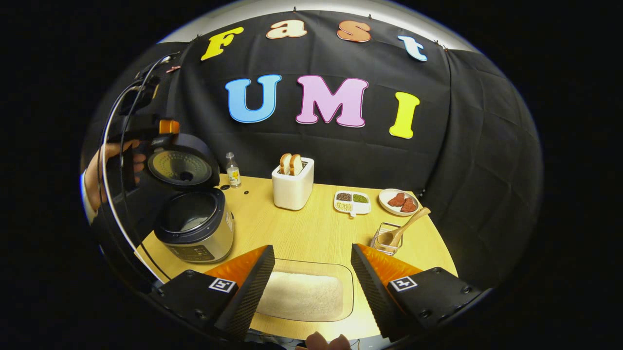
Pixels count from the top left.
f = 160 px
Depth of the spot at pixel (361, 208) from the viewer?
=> Around 606 millimeters
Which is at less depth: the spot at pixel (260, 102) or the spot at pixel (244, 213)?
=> The spot at pixel (244, 213)
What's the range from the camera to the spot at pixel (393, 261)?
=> Around 97 millimeters
